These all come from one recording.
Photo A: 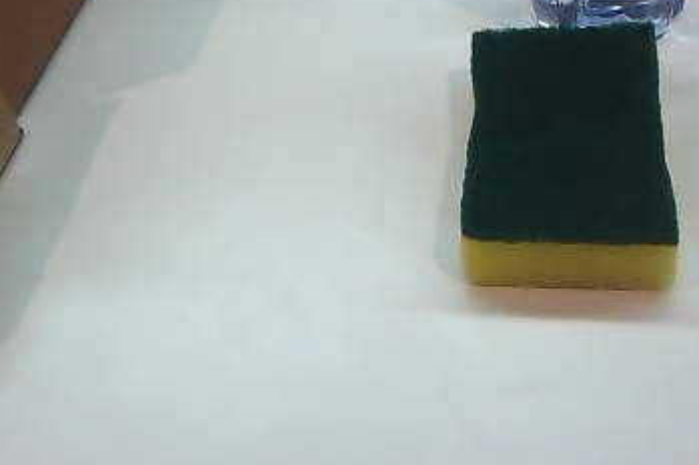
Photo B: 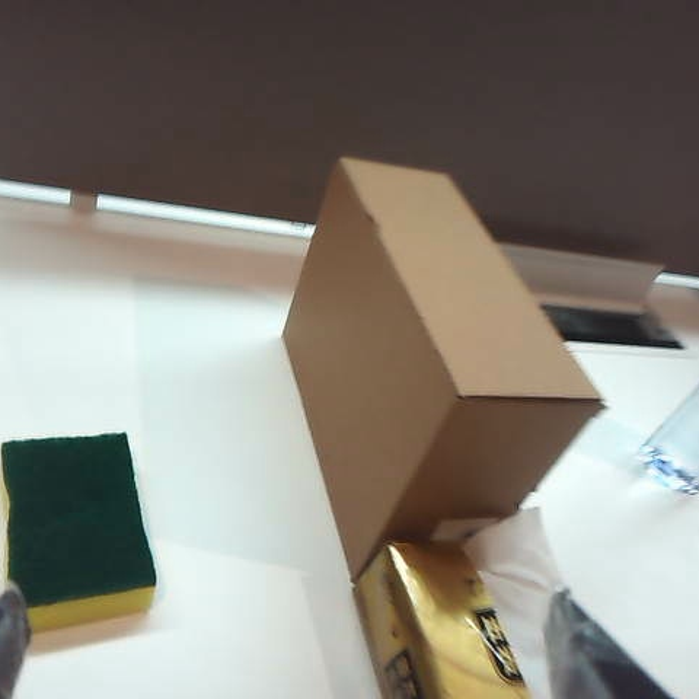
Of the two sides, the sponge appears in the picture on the left.
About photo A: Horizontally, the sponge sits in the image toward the right.
